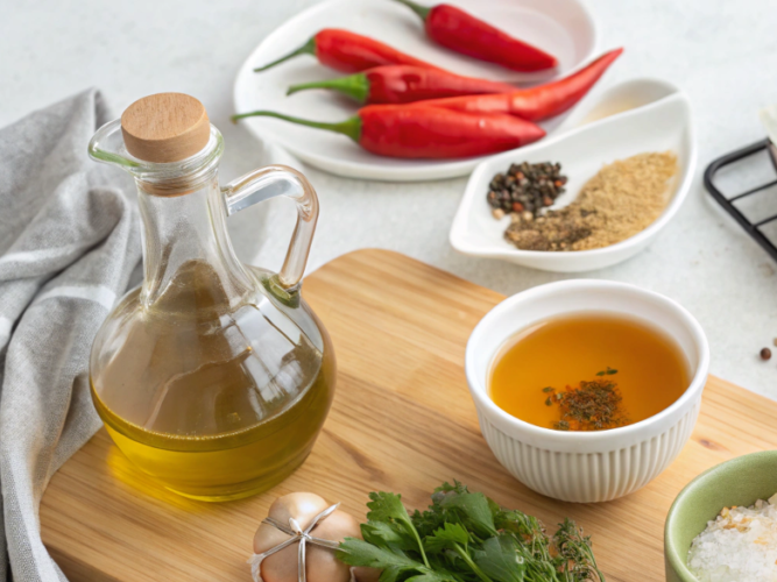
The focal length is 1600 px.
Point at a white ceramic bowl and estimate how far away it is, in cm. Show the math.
Position in the image: (585, 448)
Edge pixels: (562, 282), (607, 498)
Apparent span = √((607 - 562)² + (498 - 282)²) = 221 px
True span ≈ 7.9 cm
Distance = focal length · true span / apparent span = 1600 · 7.9 / 221 = 57.2 cm
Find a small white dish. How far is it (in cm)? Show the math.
Position in the image: (583, 165)
Edge pixels: (461, 252), (687, 106)
Apparent span = √((687 - 461)² + (252 - 106)²) = 269 px
True span ≈ 13.0 cm
Distance = focal length · true span / apparent span = 1600 · 13.0 / 269 = 77.3 cm
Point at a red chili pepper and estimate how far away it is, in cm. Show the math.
Position in the image: (424, 132)
Edge pixels: (233, 119), (543, 136)
Apparent span = √((543 - 233)² + (136 - 119)²) = 310 px
True span ≈ 15.1 cm
Distance = focal length · true span / apparent span = 1600 · 15.1 / 310 = 77.9 cm
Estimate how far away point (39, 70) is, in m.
0.886
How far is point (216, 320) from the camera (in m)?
0.553
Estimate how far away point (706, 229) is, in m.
0.760
